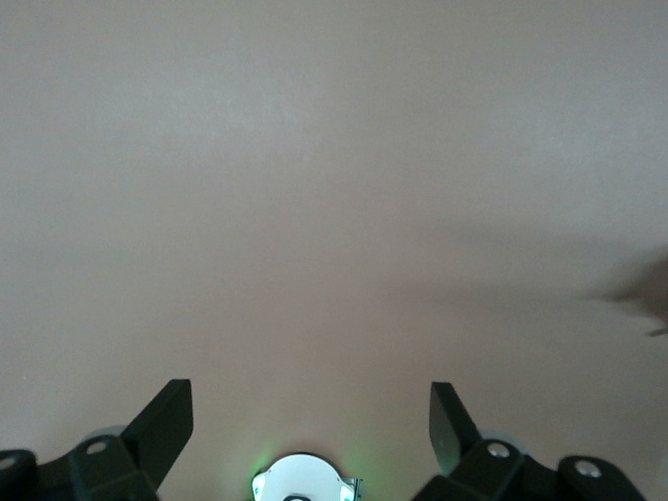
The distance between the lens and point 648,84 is 54.8 cm.
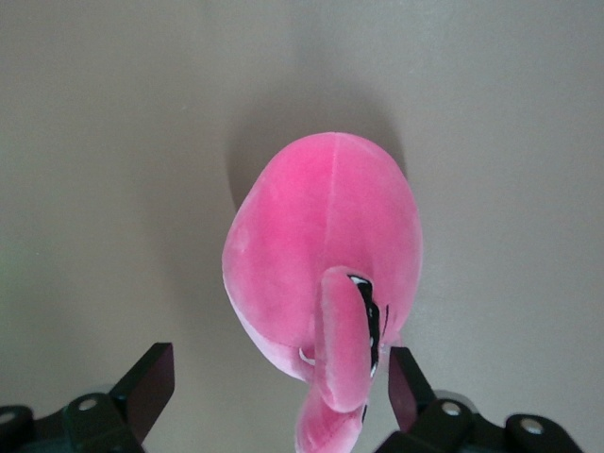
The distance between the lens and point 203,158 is 32.5 cm.
